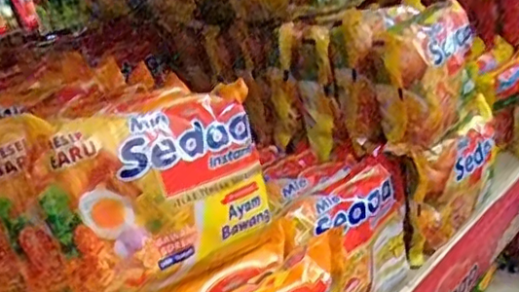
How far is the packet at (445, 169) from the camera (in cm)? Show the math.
Edges: (478, 93), (413, 267)
True span: about 15.9 cm
Apparent span = sqrt((478 - 413)^2 + (267 - 93)^2) = 186 px
Focal length: about 600 px
Depth = focal length * true span / apparent span = 600 * 15.9 / 186 = 51.3 cm
